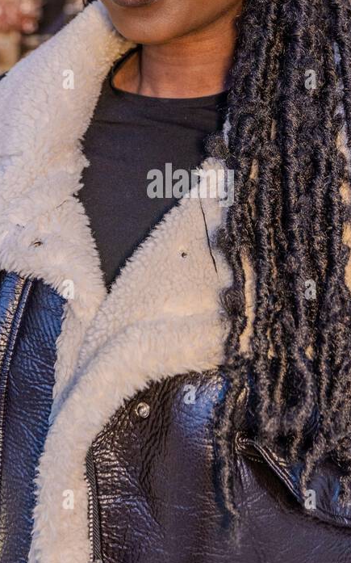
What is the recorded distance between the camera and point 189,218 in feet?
3.57

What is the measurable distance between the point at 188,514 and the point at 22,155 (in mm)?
517

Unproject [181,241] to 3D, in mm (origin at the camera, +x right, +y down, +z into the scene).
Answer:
(7, -50, 1078)

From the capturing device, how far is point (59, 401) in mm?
1088

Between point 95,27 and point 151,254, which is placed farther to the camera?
point 95,27

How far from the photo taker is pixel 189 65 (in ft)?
3.89

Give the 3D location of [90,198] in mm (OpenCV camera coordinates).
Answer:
(-117, -115, 1199)

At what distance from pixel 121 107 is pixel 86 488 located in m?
0.54

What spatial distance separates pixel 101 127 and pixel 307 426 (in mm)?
525

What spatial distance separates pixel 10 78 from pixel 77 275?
1.15ft

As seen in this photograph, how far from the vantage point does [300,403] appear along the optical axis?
40.0 inches

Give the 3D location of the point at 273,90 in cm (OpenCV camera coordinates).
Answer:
(13, -25, 111)

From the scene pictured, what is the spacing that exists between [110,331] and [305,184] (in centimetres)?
30

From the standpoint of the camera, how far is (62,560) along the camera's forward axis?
42.5 inches

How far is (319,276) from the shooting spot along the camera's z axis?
1046 millimetres

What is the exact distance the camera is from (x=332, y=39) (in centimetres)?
112

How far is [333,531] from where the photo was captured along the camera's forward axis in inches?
42.3

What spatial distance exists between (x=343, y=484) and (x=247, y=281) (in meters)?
0.27

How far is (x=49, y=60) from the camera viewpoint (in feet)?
4.11

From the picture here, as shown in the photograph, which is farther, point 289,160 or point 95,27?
point 95,27
